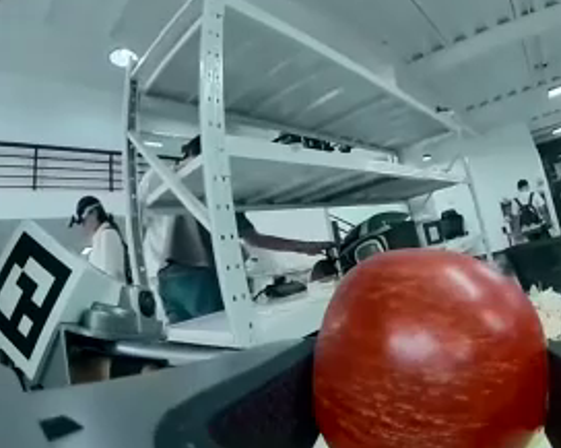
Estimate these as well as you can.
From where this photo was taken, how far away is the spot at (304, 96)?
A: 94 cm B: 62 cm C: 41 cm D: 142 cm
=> D
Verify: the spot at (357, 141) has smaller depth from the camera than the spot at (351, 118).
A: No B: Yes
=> A
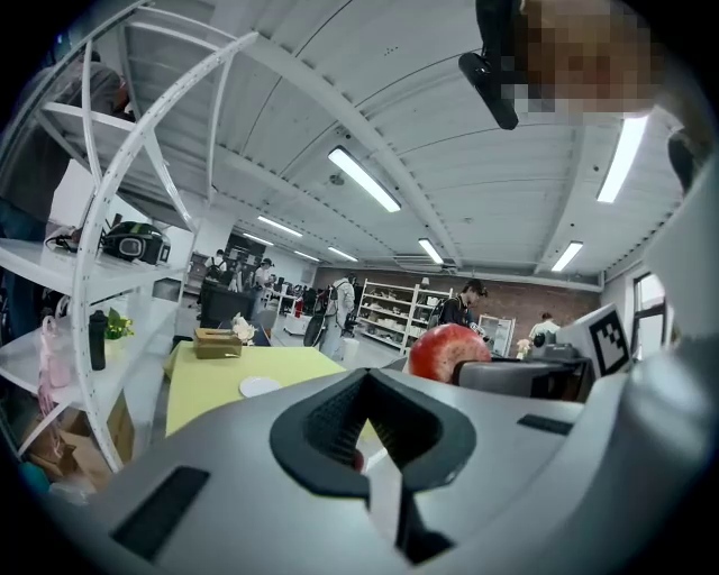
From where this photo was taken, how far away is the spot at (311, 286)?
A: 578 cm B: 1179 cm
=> A
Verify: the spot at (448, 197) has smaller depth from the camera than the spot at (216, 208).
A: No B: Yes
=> B
